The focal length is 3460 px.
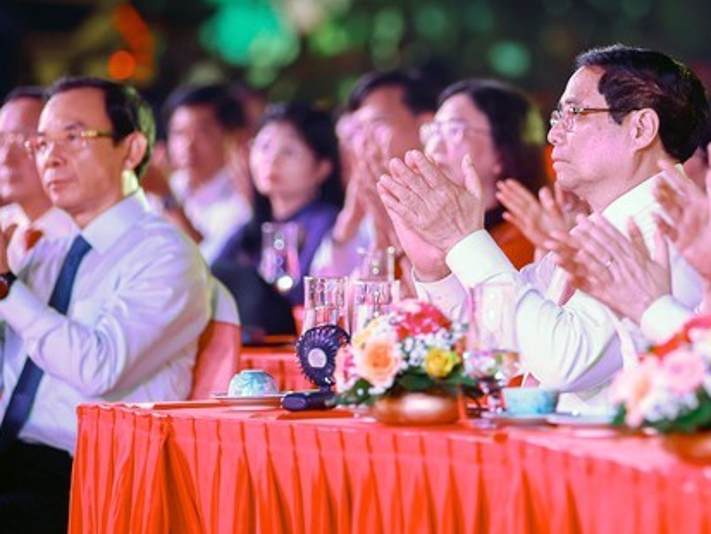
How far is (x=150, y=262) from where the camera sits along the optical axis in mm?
8333

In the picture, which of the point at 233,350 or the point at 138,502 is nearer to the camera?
the point at 138,502

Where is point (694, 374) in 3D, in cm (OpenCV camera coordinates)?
(46, 15, 469)

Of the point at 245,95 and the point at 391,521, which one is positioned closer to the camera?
the point at 391,521

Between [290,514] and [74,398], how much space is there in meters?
2.20

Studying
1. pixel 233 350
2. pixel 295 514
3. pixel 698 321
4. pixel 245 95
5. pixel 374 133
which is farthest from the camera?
pixel 245 95

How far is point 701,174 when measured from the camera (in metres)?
9.80

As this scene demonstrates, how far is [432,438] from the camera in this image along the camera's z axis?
5552 millimetres

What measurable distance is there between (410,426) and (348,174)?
9603 millimetres

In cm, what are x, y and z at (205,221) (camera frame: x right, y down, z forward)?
(-69, -21, 1592)

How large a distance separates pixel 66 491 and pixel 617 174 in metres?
1.86

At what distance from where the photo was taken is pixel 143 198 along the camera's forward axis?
882 centimetres

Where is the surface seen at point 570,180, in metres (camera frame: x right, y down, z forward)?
(0.43, -0.17, 6.88)

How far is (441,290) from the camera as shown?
722cm

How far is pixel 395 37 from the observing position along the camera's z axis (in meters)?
22.8

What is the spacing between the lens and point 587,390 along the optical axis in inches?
260

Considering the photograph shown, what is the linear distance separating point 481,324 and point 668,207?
0.37 m

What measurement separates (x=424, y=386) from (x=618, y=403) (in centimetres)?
88

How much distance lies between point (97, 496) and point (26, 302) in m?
1.22

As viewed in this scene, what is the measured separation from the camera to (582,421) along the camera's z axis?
5685 mm

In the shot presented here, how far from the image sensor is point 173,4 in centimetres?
2295

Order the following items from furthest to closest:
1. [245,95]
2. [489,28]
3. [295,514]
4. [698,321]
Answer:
[489,28], [245,95], [295,514], [698,321]
